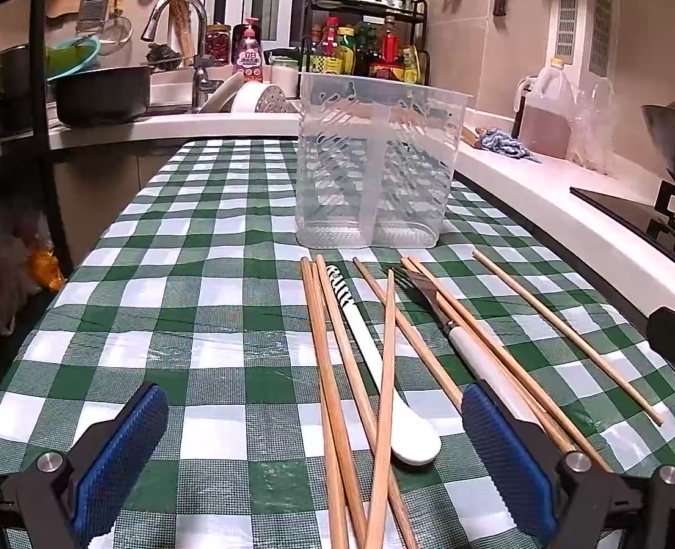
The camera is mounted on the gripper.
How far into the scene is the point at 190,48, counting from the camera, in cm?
105.2 cm.
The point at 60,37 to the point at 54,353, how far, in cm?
139.8 cm.
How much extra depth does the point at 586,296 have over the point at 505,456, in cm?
22.7 cm.
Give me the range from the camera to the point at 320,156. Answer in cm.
30.5 cm.
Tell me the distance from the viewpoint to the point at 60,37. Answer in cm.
86.8 cm.
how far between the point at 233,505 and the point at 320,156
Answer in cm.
26.3 cm.
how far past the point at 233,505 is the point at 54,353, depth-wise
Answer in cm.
5.0 cm.
